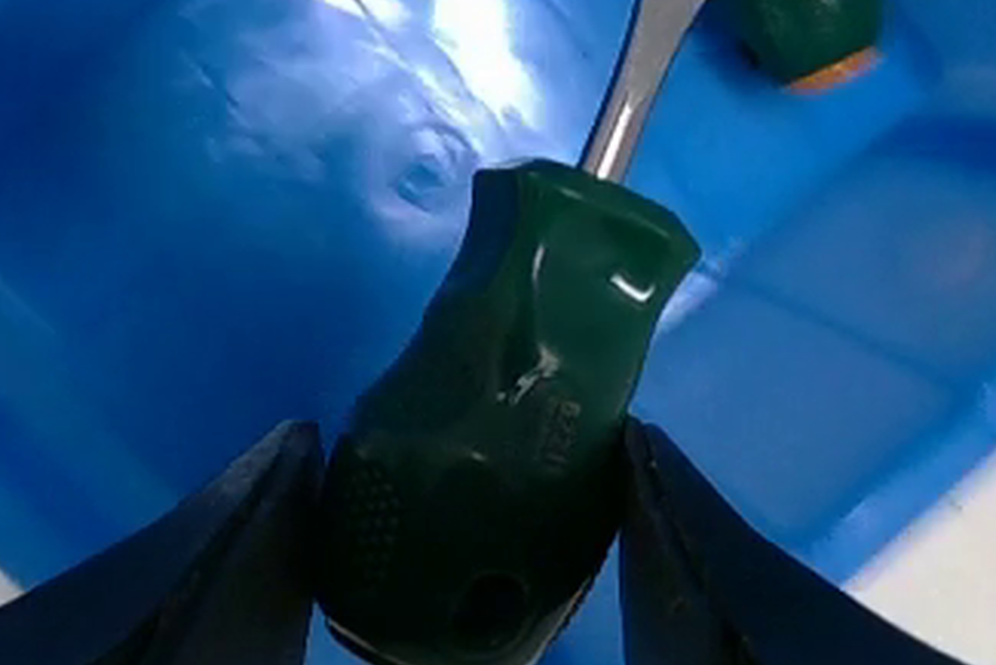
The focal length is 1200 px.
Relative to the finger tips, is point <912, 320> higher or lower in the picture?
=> higher
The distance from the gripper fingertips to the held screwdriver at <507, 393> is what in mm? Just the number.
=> 18
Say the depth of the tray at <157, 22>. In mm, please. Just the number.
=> 244
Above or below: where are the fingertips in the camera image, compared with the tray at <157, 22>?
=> below
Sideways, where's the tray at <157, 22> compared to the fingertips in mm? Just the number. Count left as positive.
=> 69
